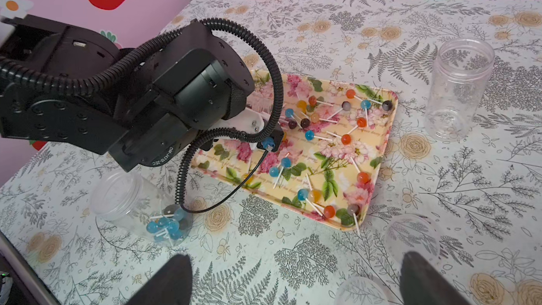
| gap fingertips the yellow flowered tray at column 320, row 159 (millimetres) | 285 |
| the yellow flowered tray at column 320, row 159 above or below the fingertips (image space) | above |
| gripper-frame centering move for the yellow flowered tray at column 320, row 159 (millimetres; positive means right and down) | 35, 126 |
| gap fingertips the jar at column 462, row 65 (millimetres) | 294 |
